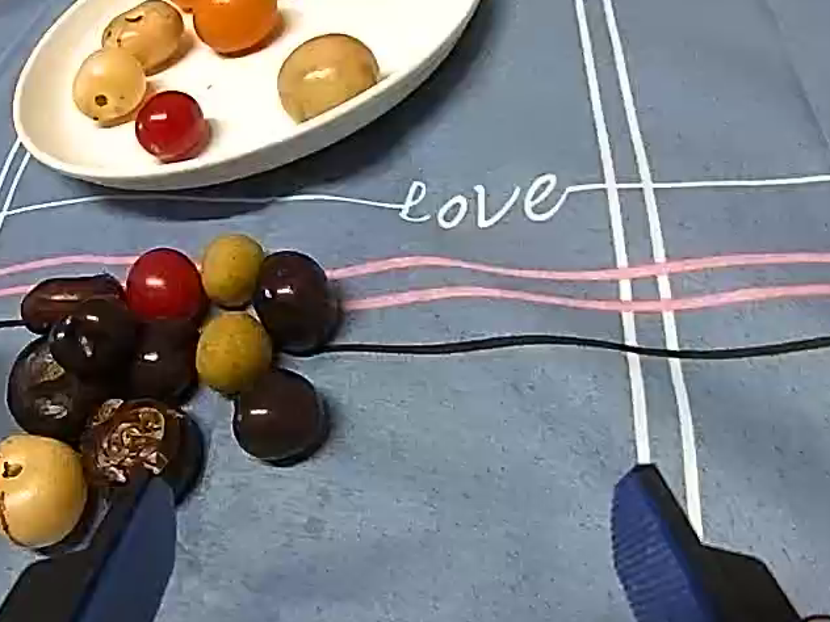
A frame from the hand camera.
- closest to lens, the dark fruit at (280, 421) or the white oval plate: the dark fruit
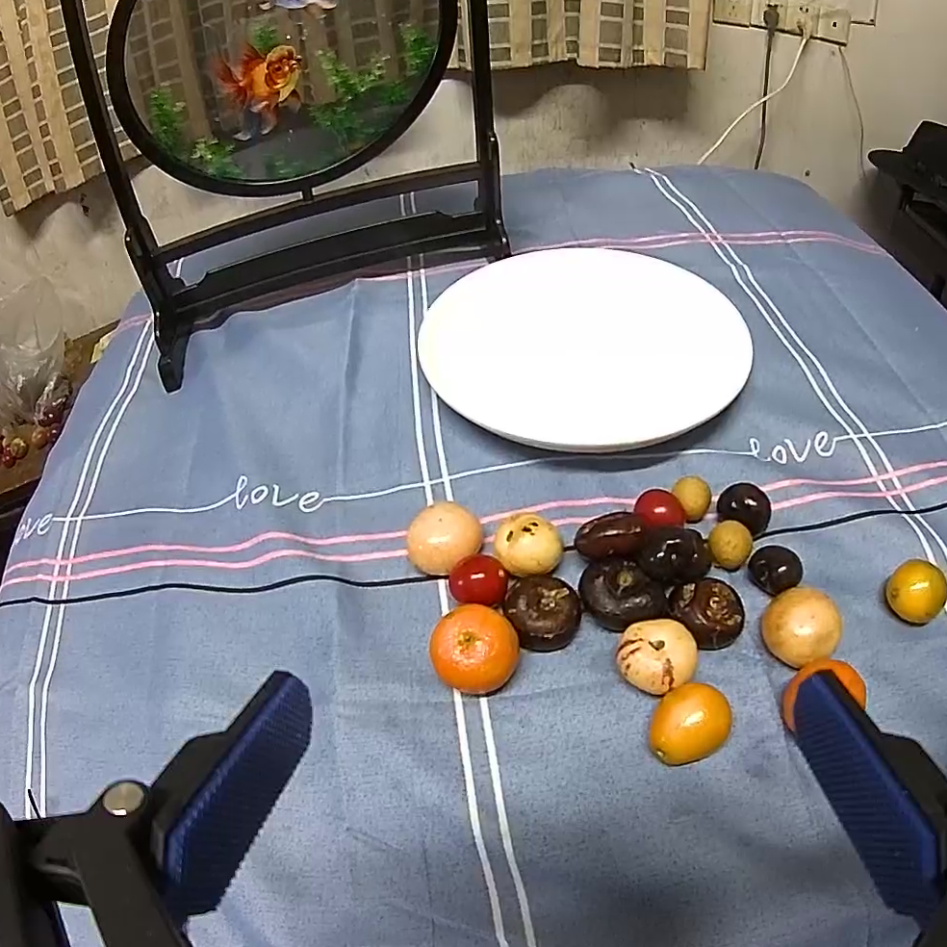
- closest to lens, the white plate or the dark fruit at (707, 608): the dark fruit
